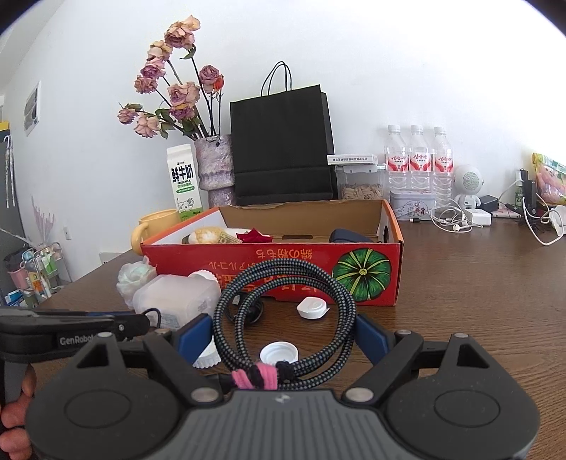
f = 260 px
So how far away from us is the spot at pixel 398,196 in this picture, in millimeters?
537 millimeters
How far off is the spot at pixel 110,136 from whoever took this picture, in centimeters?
88.0 centimeters
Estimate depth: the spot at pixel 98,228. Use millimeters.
1112 millimeters
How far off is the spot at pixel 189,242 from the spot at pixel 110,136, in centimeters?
95.1 centimeters
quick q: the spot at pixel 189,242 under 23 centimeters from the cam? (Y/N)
N
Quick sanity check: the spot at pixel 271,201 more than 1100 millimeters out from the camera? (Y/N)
N
